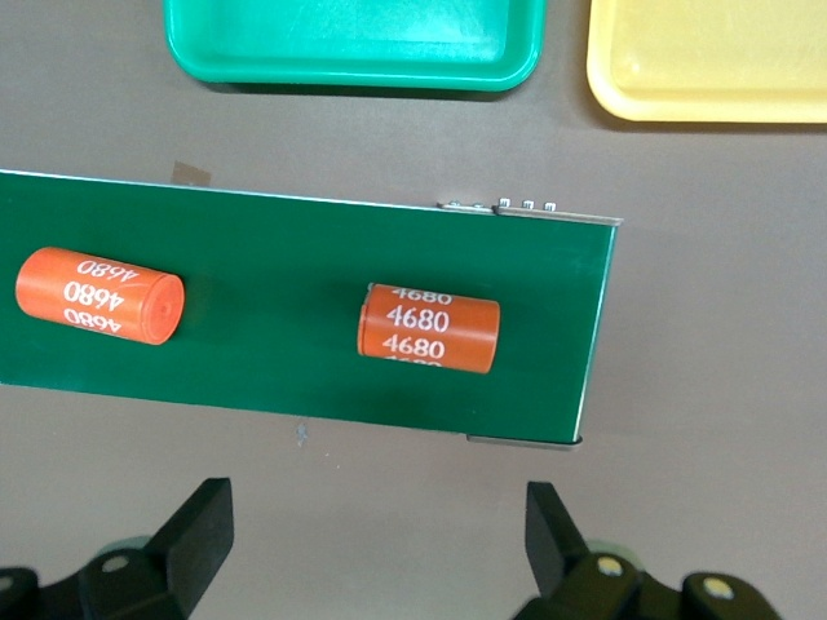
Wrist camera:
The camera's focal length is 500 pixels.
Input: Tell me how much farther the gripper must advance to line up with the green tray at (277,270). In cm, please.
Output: Around 17 cm to go.
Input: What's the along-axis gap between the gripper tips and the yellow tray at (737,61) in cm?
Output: That'd be 20 cm.
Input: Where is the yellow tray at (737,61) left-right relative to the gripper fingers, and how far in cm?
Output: Roughly 23 cm to the right.
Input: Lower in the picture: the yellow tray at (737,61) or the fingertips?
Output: In the picture, the fingertips appear lower than the yellow tray at (737,61).
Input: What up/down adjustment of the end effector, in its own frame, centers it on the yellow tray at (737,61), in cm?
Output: It's 21 cm up in the gripper's frame.
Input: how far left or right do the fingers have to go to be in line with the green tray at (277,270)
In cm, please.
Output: About 8 cm to the left, I think.
